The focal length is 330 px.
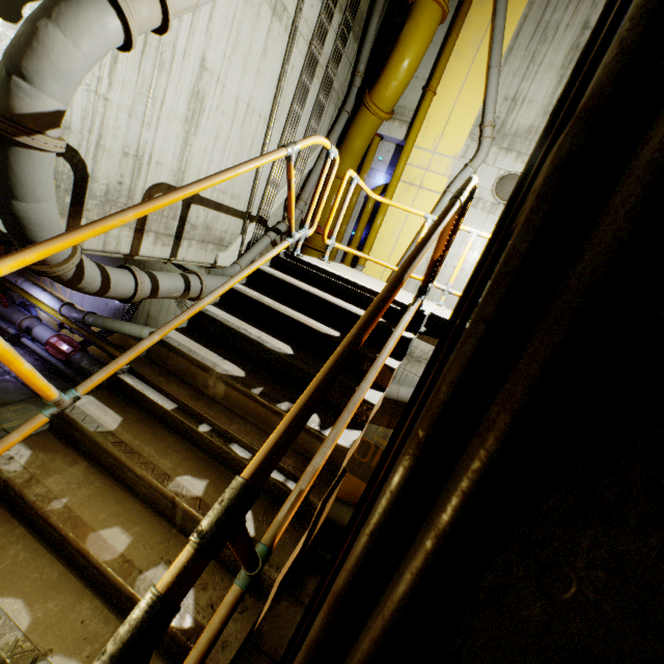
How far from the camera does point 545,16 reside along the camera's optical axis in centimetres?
792

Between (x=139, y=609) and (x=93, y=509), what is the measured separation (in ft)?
5.38

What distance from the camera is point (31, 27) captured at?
2855mm

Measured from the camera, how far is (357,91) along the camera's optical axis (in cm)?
924

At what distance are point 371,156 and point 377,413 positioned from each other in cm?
780

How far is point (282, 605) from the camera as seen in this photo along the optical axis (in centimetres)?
840

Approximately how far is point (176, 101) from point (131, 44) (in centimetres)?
212

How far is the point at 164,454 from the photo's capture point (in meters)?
2.33

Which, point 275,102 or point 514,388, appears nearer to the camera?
point 514,388

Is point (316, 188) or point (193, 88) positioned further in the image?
point (193, 88)

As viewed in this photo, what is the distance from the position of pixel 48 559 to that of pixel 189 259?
5976 millimetres

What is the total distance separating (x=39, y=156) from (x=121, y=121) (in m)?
2.01

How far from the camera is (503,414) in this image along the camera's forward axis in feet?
1.30

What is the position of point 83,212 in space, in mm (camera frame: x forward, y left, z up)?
(4816, 3605, 1738)

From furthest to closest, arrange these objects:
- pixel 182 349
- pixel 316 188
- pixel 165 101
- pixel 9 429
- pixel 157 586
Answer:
pixel 9 429
pixel 165 101
pixel 316 188
pixel 182 349
pixel 157 586

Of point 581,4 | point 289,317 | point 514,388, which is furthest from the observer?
point 581,4

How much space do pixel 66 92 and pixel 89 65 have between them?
1.16ft

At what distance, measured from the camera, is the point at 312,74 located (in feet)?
25.3

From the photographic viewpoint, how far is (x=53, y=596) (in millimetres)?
1787

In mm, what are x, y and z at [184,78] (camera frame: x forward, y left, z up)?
(5258, 2341, 4017)

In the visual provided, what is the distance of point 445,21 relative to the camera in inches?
341

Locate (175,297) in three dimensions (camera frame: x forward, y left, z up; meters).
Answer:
(6.40, 3.01, 0.67)

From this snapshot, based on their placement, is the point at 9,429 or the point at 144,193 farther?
the point at 9,429
